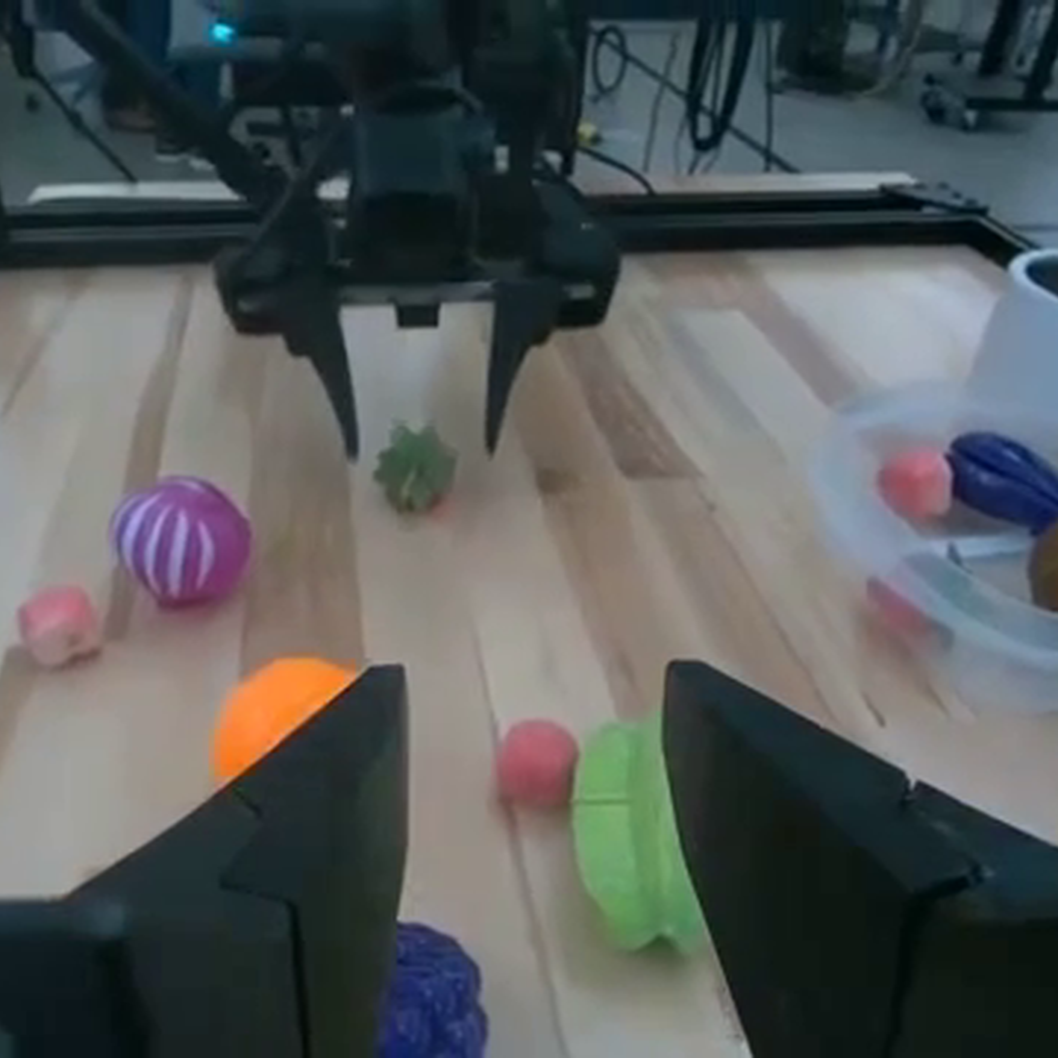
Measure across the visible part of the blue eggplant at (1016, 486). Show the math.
True span ≈ 3.2 cm
Endpoints: (1003, 518), (1032, 451)
Apparent span = √((1032 − 1003)² + (518 − 451)²) = 73 px
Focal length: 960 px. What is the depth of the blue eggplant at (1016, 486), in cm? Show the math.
Distance = focal length × true span ÷ apparent span = 960 × 3.2 ÷ 73 = 42.1 cm
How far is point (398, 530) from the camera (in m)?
0.42
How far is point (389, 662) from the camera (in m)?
0.36
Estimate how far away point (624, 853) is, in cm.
25.5
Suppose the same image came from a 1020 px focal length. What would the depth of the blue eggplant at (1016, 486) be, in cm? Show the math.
Distance = focal length × true span ÷ apparent span = 1020 × 3.2 ÷ 73 = 44.7 cm
